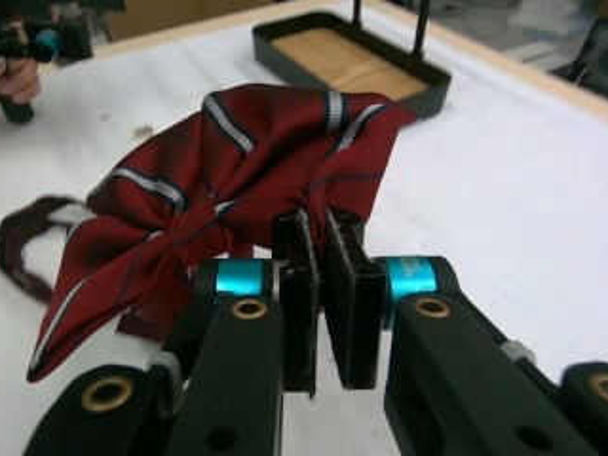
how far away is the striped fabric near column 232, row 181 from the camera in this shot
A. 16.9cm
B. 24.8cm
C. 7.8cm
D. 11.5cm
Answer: D
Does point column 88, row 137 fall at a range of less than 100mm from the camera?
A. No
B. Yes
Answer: A
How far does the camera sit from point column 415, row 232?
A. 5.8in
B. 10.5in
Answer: B
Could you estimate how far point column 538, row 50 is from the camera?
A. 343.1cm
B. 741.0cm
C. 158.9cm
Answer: C
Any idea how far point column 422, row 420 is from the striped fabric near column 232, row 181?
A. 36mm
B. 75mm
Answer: B
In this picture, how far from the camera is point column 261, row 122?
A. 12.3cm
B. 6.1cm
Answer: A
